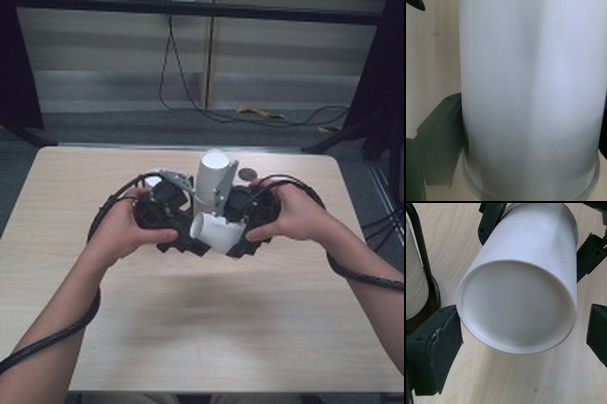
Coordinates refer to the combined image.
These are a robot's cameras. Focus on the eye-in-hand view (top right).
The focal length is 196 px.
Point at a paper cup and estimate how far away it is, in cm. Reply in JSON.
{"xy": [532, 75], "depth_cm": 6.3}
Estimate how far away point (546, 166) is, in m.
0.071
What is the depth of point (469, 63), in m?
0.071
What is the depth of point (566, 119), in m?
0.068
